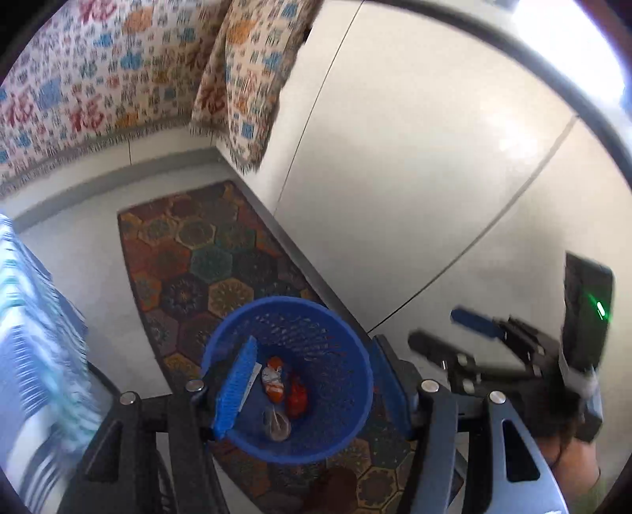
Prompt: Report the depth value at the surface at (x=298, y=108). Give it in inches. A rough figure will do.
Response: 18 in

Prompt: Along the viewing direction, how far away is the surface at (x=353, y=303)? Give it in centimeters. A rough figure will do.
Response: 58 cm

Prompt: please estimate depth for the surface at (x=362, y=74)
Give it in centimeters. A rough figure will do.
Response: 32 cm

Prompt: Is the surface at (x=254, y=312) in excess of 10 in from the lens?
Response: Yes

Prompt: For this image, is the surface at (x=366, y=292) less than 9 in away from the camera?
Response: No

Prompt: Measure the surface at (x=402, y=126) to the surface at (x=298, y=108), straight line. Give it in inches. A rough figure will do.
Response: 10 in

